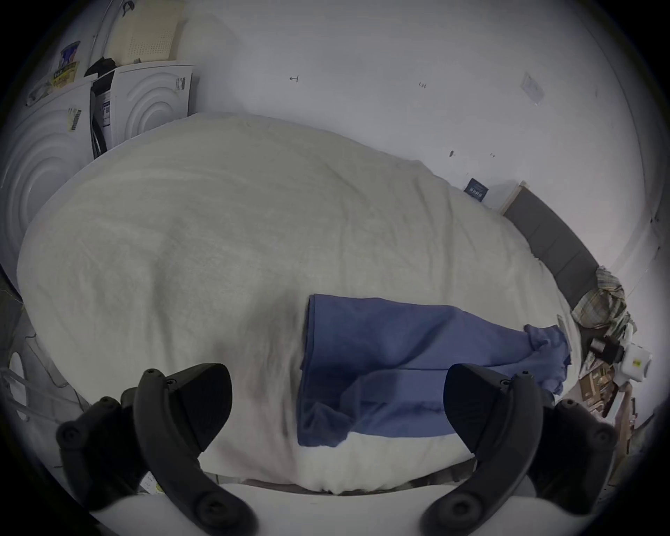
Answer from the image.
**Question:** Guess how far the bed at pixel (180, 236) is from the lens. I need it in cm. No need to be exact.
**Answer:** 20cm.

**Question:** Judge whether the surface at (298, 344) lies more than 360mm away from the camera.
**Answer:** No.

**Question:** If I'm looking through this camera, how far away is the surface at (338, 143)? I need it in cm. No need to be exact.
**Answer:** 69cm, roughly.

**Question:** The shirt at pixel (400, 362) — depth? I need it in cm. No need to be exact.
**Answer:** Close to 19cm.

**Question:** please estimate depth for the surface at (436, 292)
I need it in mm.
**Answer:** I'd say 284mm.

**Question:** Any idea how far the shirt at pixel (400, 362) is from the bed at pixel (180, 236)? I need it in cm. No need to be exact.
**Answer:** Around 30cm, point to point.

